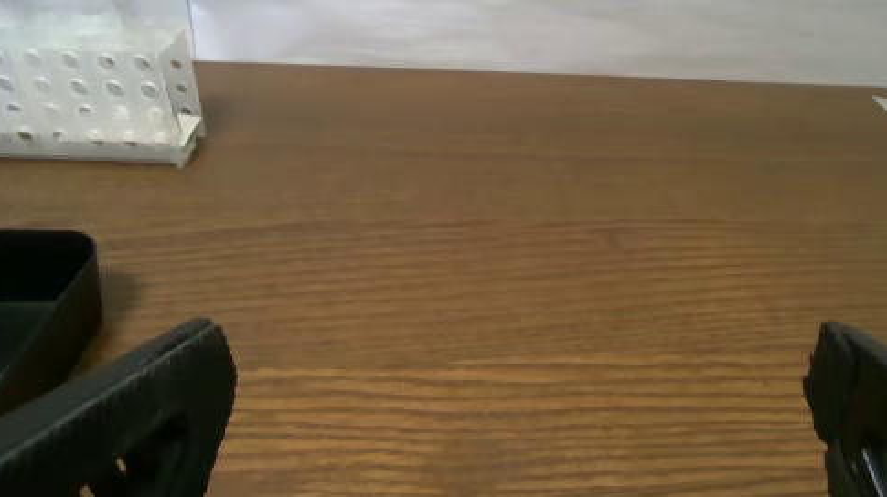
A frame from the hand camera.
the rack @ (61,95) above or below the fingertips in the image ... above
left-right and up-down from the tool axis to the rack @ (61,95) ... left 12 inches; down 3 inches
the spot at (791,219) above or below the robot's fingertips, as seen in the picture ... above
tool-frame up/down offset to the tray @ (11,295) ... down 5 inches
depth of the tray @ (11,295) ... 12 inches
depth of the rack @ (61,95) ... 16 inches
